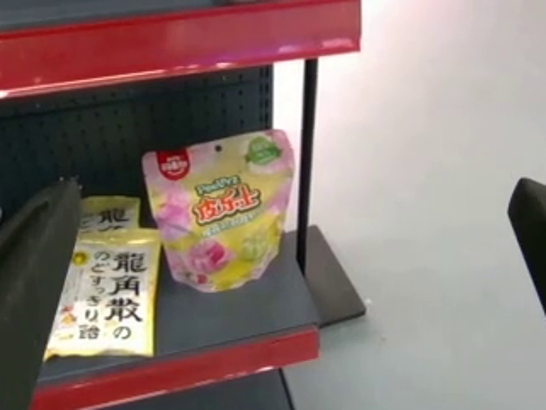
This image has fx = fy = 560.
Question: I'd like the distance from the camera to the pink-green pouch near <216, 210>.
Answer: 656 mm

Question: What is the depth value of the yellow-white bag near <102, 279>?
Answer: 708 mm

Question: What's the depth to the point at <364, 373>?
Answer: 1255 mm

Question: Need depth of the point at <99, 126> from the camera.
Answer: 772 mm

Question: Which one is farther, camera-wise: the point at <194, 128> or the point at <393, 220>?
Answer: the point at <393, 220>

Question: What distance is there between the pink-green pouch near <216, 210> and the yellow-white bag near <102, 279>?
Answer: 184 mm

